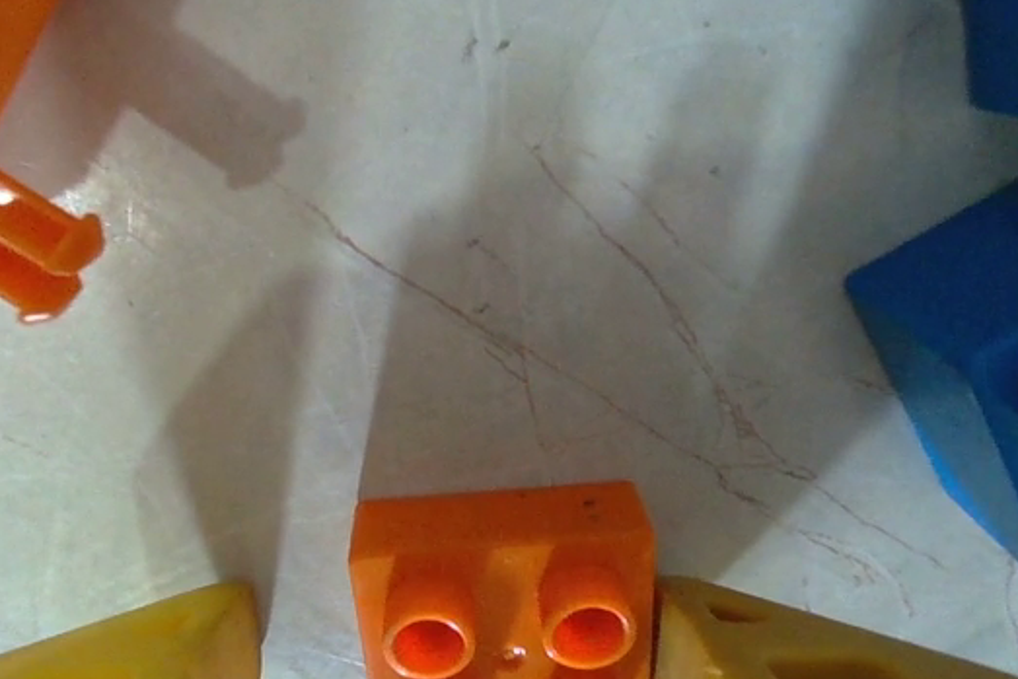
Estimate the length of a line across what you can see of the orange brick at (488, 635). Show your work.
Real size ≈ 3.1 cm
Opposite edges: (363, 645), (650, 623)
Size in the image = √((650 - 363)² + (645 - 623)²) = 288 px
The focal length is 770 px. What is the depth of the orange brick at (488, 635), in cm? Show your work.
Distance from the camera = focal length × real size / size in the image = 770 × 3.1 / 288 = 8.3 cm
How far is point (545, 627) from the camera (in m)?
0.076
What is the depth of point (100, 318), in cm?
7.7
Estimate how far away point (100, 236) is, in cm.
5.5
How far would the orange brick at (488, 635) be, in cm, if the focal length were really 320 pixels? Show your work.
Distance from the camera = focal length × real size / size in the image = 320 × 3.1 / 288 = 3.4 cm
